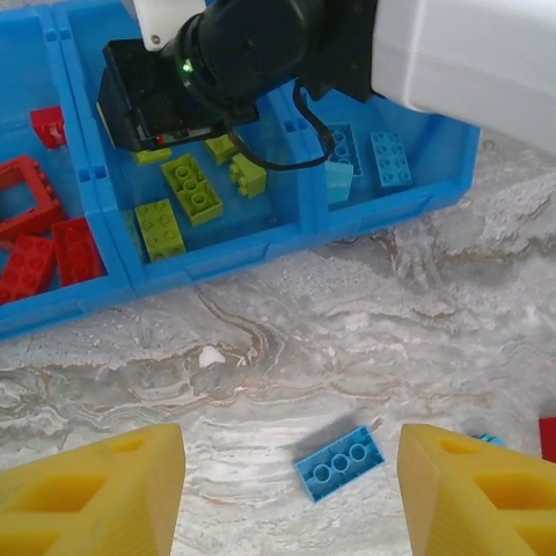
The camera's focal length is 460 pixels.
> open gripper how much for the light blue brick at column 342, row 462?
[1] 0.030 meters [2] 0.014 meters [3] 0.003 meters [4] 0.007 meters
[1] 0.030 meters
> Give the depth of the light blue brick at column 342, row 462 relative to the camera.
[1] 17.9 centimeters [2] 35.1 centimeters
[2] 35.1 centimeters
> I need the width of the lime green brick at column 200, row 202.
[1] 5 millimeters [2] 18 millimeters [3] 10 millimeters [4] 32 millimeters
[4] 32 millimeters
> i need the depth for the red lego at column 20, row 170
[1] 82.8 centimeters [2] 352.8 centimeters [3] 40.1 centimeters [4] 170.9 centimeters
[3] 40.1 centimeters
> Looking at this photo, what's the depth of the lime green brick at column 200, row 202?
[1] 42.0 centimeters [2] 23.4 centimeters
[1] 42.0 centimeters
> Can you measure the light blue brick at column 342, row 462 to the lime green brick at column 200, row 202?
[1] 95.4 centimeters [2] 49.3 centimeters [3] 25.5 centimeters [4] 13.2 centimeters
[3] 25.5 centimeters
